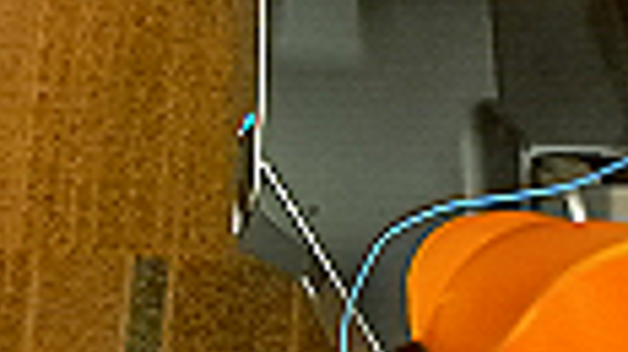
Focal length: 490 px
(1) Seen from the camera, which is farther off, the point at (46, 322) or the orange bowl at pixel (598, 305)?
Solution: I'd go with the point at (46, 322).
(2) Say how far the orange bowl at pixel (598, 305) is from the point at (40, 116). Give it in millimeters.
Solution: I get 708 millimeters.
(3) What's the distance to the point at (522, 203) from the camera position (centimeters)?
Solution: Somewhere near 42.2 centimeters.
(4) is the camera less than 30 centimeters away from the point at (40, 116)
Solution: no
